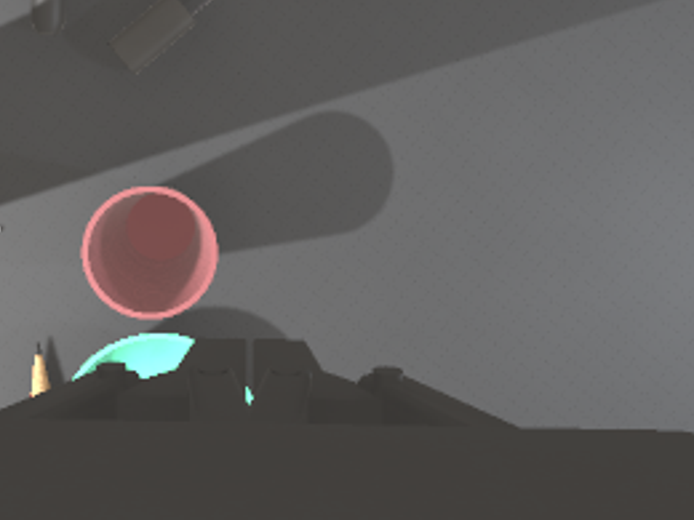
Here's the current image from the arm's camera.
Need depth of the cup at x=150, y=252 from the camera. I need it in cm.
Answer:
The depth is 49.4 cm.
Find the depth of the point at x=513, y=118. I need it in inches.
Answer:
Somewhere near 20.4 in.
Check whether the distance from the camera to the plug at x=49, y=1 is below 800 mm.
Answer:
yes
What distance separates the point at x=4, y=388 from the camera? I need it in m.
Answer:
It's about 0.500 m away.
